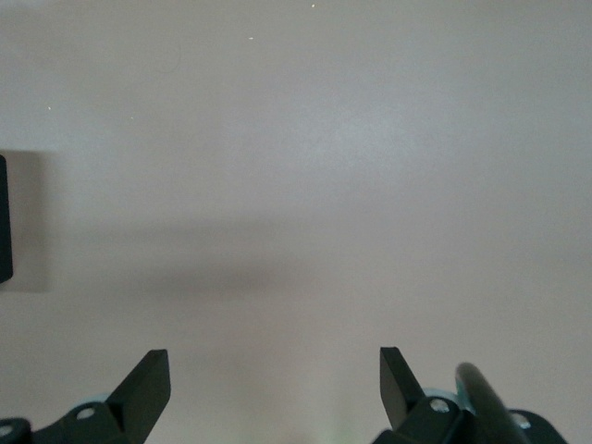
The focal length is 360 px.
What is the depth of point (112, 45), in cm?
58.7
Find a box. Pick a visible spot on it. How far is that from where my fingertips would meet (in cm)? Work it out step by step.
Where the fingertips would meet: pixel (274, 353), depth ≈ 16.4 cm
Box: pixel (5, 216), depth ≈ 61.4 cm
Forward = object depth - fingertip depth = 61.4 - 16.4 = 45.0 cm
Right of the fingertips ≈ -49.7 cm
Down from the fingertips ≈ -7.1 cm
Straight-line distance = sqrt(forward^2 + right^2 + down^2) = sqrt(45.0^2 + (-49.7)^2 + (-7.1)^2) = 67.4 cm
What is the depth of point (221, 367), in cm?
66.8
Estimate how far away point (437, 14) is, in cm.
57.8
